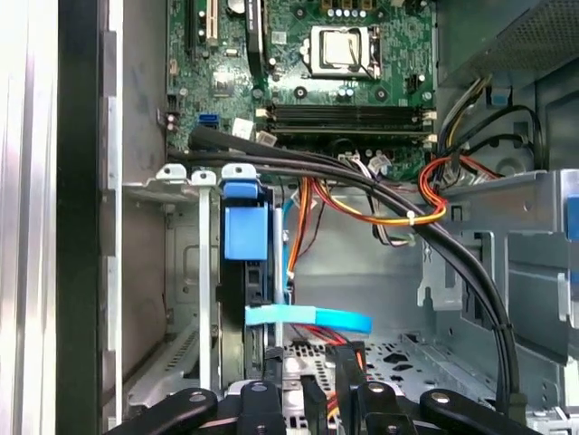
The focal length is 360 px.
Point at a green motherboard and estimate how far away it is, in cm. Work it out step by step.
Pixel: (212, 82)
Edges: (167, 77), (433, 77)
Size in pixels = 433 - 167 = 266 px
Physical size ≈ 24.7 cm
Distance from the camera = focal length * physical size / size in pixels = 360 * 24.7 / 266 = 33.4 cm
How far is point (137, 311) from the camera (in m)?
0.246
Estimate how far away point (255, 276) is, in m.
0.187
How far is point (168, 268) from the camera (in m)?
0.331
